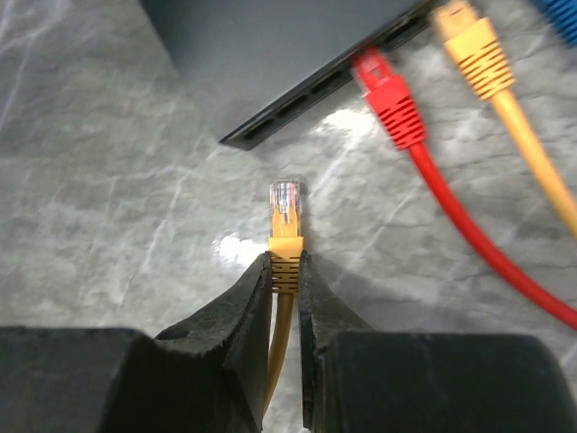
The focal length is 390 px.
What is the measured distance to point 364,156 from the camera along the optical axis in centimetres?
14.4

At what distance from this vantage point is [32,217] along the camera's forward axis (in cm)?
19.3

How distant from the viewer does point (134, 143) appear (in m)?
0.173

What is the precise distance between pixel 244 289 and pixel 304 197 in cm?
5.6

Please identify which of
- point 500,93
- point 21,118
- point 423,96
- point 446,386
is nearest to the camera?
point 446,386

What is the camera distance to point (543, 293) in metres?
0.124

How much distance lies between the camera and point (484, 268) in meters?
0.135

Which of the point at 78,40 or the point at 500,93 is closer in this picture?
the point at 500,93

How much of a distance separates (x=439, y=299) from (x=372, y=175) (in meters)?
0.052

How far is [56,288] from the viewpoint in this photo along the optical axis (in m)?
0.192

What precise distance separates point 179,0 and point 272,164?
66 mm

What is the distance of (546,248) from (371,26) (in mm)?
94

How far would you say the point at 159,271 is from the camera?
174 mm

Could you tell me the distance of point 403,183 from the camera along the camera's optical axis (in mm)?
141

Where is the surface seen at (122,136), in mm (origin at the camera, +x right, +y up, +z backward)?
(-75, 36, -175)

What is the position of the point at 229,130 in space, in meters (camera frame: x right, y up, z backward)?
(-0.020, 0.030, -0.133)

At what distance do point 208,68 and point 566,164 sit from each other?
12.5 cm

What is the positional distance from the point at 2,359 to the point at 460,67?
130 mm

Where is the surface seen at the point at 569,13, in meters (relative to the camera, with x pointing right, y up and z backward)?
(0.082, 0.060, -0.110)

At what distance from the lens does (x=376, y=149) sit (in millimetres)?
143

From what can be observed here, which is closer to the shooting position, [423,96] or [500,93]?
[500,93]

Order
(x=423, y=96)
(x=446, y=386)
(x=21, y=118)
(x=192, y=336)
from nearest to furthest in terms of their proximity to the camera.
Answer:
(x=446, y=386), (x=192, y=336), (x=423, y=96), (x=21, y=118)

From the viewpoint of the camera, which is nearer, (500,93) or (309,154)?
(500,93)
